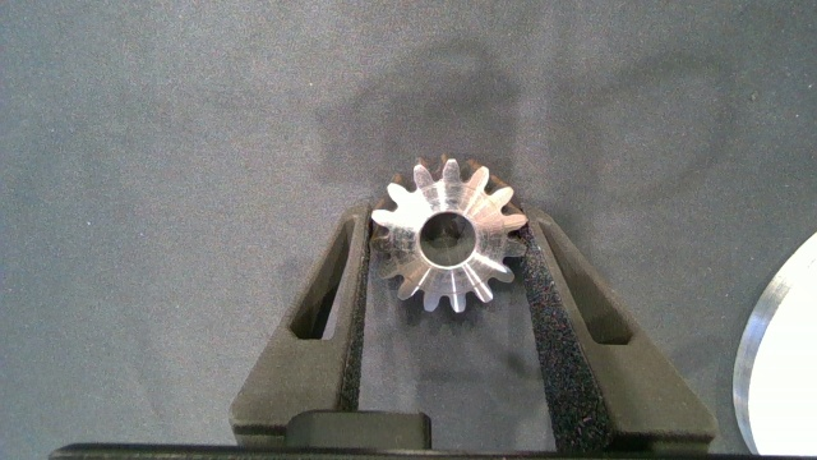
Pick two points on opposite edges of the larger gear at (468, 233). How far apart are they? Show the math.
True size ≈ 3.9 cm
Opposite edges: (385, 246), (523, 225)
Apparent size = √((523 − 385)² + (246 − 225)²) = 140 px
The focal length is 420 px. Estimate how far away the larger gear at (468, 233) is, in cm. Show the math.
Distance = focal length × true size ÷ apparent size = 420 × 3.9 ÷ 140 = 11.7 cm
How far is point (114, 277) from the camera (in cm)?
14.6
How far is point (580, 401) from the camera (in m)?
0.076
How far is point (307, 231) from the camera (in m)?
0.140
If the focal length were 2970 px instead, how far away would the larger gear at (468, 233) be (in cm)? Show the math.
Distance = focal length × true size ÷ apparent size = 2970 × 3.9 ÷ 140 = 82.7 cm
